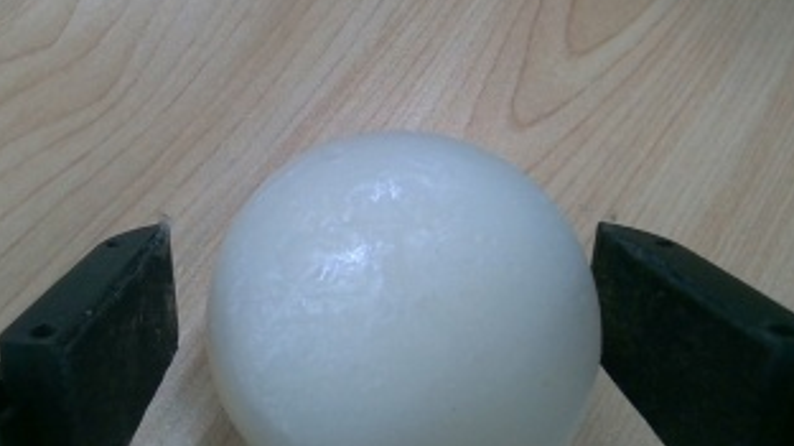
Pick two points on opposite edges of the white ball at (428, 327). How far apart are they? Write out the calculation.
Real size ≈ 5.5 cm
Endpoints: (209, 327), (599, 327)
Apparent size = 599 − 209 = 390 px
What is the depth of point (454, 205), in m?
0.080
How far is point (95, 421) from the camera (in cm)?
6.9
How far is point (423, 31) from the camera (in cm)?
14.9
